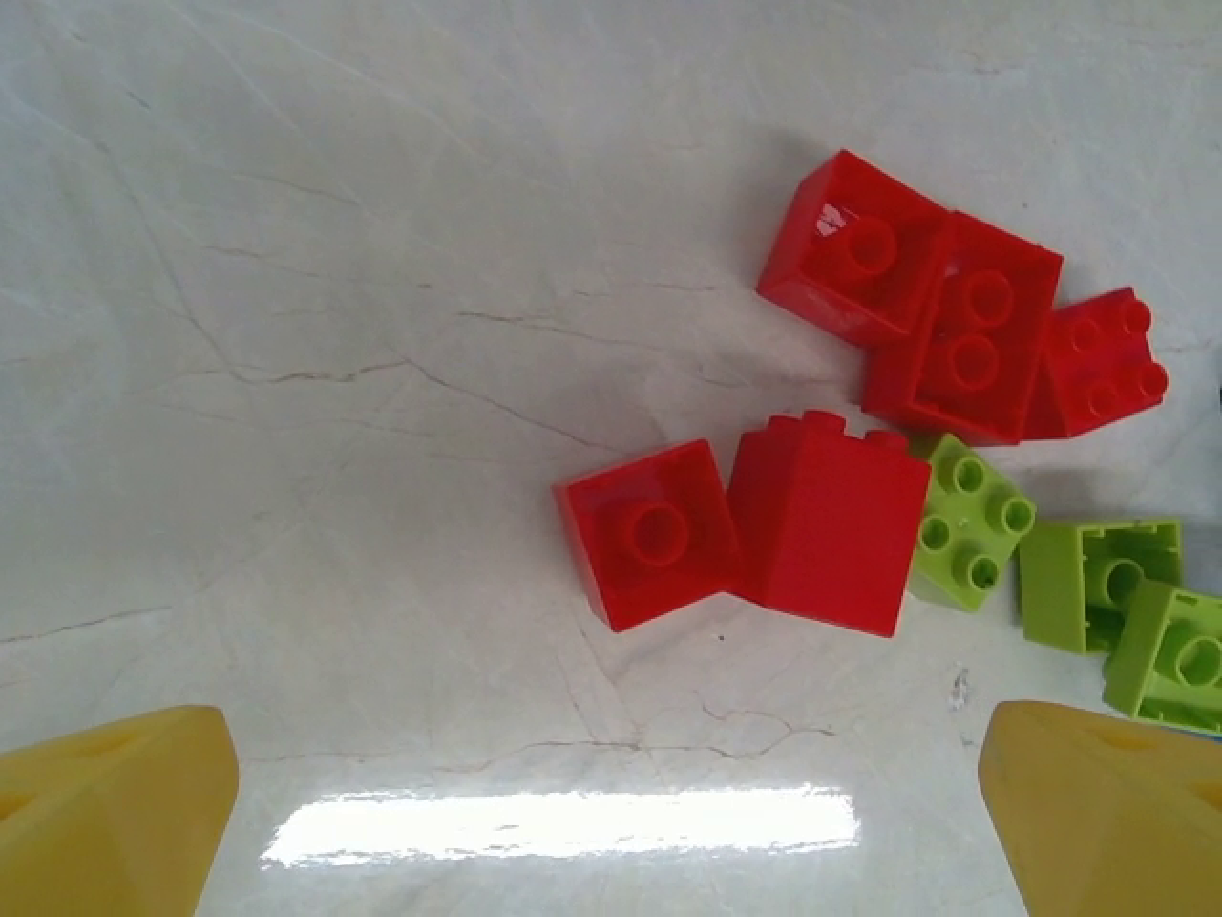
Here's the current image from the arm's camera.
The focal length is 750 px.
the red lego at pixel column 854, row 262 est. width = 0.04 m
